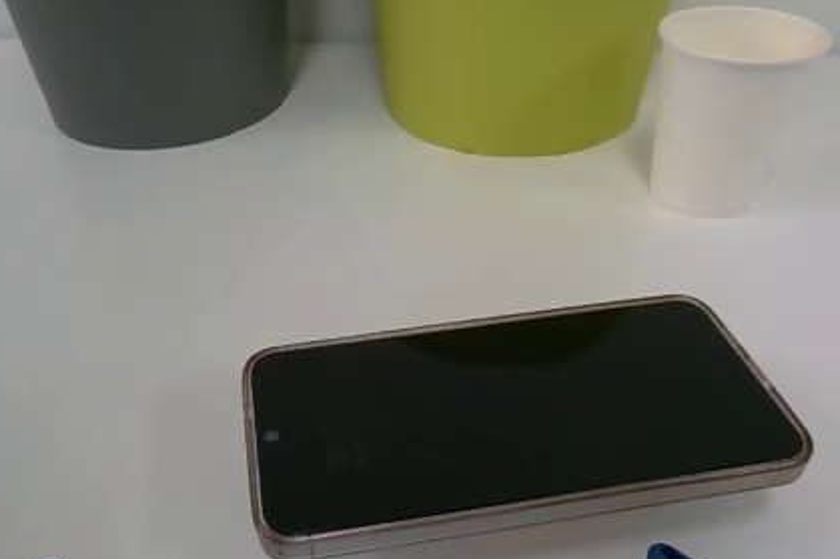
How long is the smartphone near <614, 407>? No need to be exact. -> 16 centimetres.
